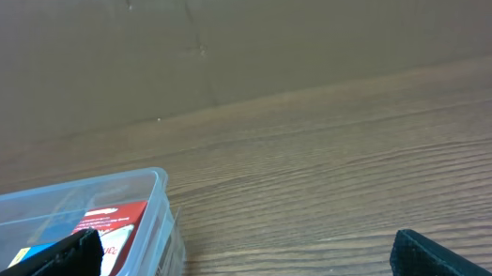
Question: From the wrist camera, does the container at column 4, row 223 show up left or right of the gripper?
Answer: Left

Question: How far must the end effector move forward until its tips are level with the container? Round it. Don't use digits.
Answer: Eighteen centimetres

